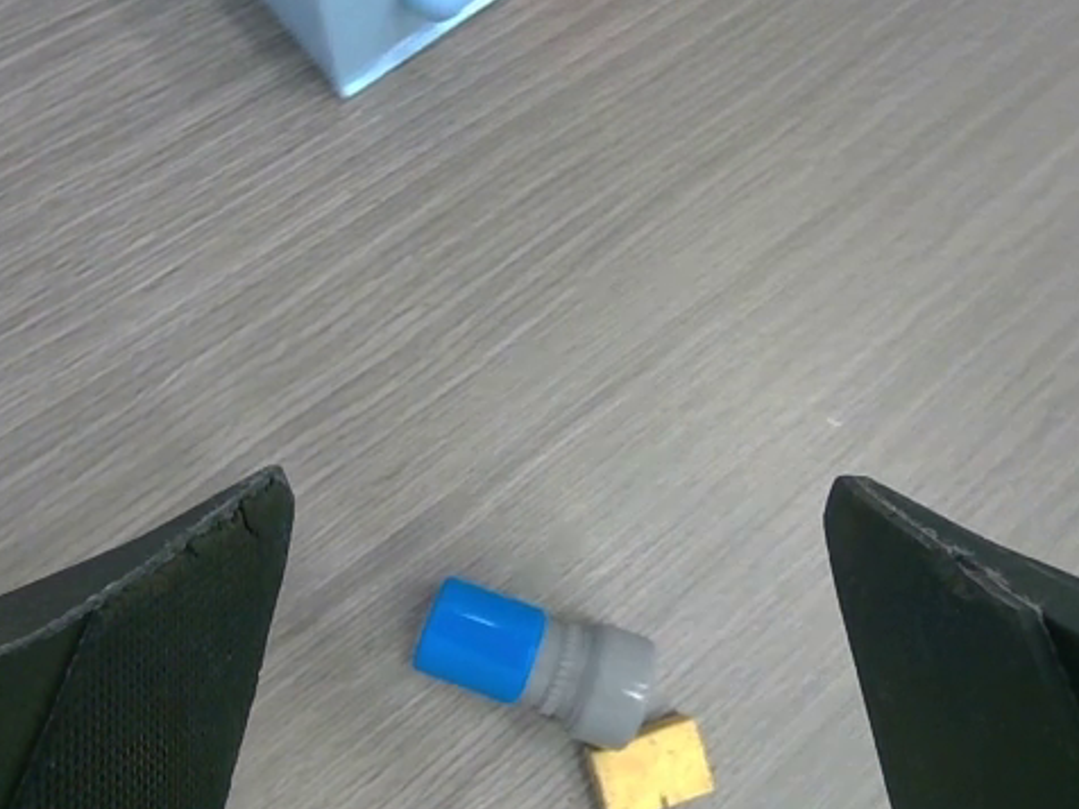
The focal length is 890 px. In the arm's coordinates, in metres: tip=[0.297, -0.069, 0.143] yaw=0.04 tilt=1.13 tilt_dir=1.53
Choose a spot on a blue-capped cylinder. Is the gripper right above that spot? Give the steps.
Blue-capped cylinder: at (533, 656)
Where the gripper would land: (498, 541)
Error right in the image ≈ 0.008 m
Error up in the image ≈ -0.032 m
Image right, in the arm's axes = (cos(yaw), sin(yaw)) = (cos(0.04), sin(0.04)) = (0.999, 0.040)
Image up, in the arm's axes = (-sin(yaw), cos(yaw)) = (-0.040, 0.999)
Move = error right * image right + error up * image up = 0.008 * (0.999, 0.040) + (-0.032) * (-0.040, 0.999) = (0.009, -0.032) m
New position = tip + move = (0.297, -0.069) + (0.009, -0.032) = (0.306, -0.101) m
Length of the move = sqrt(0.009^2 + (-0.032)^2) = 0.033 m
Lined up (within 0.02 m)? 0.033 >= 0.02, so no
